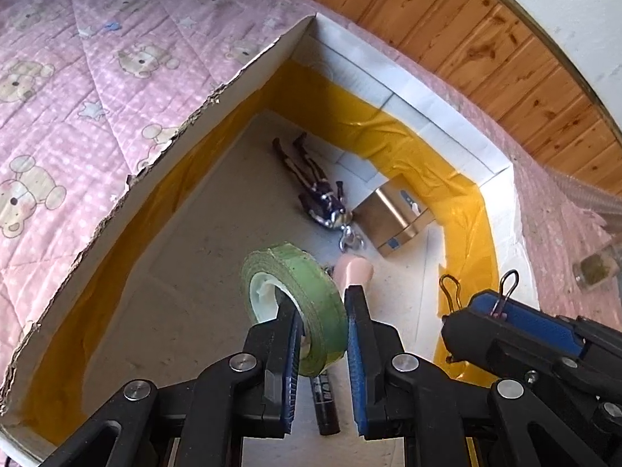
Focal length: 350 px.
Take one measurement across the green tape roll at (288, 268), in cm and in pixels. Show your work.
Actual span ≈ 4.7 cm
Edges: (253, 252), (339, 358)
Span in pixels = √((339 - 253)² + (358 - 252)²) = 136 px
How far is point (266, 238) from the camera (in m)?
0.261
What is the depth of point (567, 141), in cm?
65.3
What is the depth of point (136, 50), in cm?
29.3
